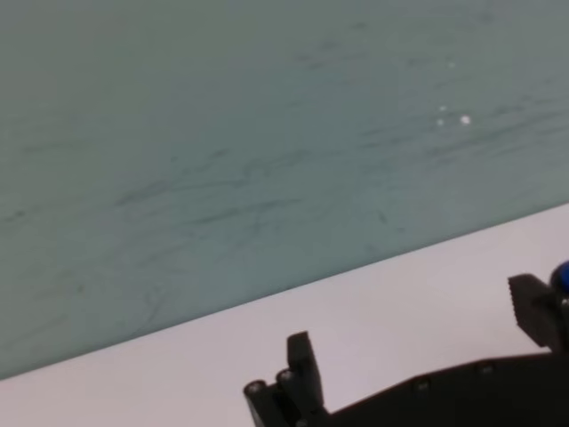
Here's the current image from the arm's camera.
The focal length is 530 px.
What's the depth to the point at (313, 130), in metres? Format: JSON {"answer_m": 0.532}
What's the depth to the point at (481, 344), in metres? Format: JSON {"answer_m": 0.403}
What's the depth to the point at (488, 313), in metres? Format: JSON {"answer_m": 0.438}
What's the depth to the point at (440, 246), in metres? Format: JSON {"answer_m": 0.577}
What's the depth to the point at (186, 302), in metres? Format: JSON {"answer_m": 0.566}
